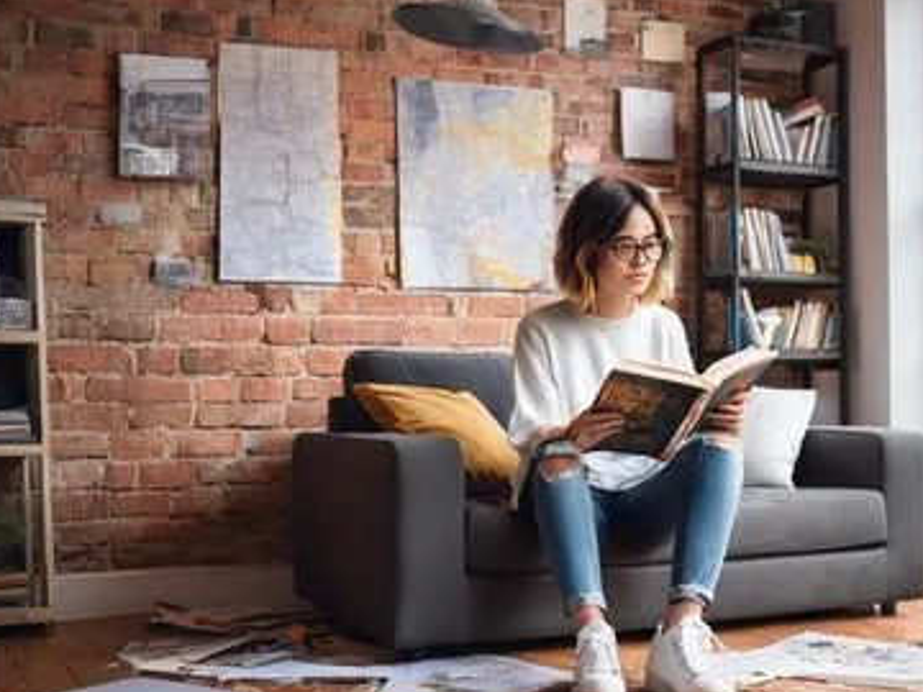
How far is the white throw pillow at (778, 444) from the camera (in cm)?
381.6
